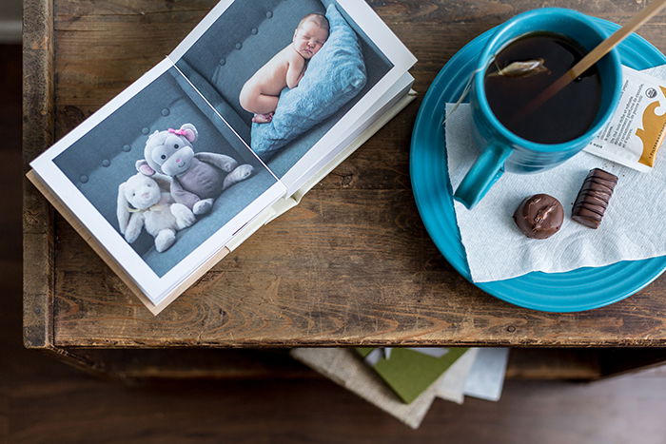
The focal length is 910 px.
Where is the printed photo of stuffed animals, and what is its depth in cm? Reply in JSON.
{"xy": [165, 171], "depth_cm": 58.1}
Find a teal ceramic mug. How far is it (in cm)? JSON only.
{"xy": [513, 144], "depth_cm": 50.4}
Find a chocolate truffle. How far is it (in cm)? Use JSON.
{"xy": [594, 198], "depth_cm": 57.0}
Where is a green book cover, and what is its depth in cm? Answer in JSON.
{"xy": [409, 367], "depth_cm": 78.0}
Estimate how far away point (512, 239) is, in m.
0.576
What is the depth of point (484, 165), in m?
0.516
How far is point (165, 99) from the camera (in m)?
0.590
